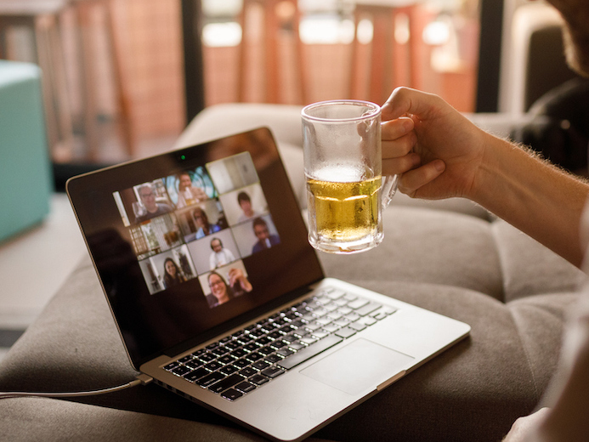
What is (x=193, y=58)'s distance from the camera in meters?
3.51

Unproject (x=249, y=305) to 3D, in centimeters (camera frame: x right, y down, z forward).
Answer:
(-7, 12, 115)

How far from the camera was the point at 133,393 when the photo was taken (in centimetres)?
103

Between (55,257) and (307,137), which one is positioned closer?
(307,137)

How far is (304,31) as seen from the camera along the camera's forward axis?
381cm

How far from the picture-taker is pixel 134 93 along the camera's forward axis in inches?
153

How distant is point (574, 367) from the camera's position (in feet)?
1.62

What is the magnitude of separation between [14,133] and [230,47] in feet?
4.40

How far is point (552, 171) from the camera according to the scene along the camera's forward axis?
1.12 m

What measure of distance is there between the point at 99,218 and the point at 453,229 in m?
0.84

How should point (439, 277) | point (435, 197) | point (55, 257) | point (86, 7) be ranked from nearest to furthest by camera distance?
point (435, 197) < point (439, 277) < point (55, 257) < point (86, 7)

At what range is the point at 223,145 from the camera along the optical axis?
121 cm

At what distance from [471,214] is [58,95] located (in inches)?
98.3

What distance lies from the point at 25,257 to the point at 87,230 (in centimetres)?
187

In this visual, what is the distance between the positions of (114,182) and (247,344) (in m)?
0.28

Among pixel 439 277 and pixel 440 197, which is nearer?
pixel 440 197

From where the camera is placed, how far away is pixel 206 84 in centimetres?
362

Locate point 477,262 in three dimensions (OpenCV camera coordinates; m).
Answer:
(0.35, 0.08, 1.49)

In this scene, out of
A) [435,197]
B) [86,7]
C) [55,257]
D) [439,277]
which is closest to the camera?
[435,197]

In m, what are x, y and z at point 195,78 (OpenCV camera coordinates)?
(-0.45, -0.64, 3.54)

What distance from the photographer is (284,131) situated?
6.76 ft

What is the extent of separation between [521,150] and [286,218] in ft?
1.25

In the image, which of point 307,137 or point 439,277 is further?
point 439,277
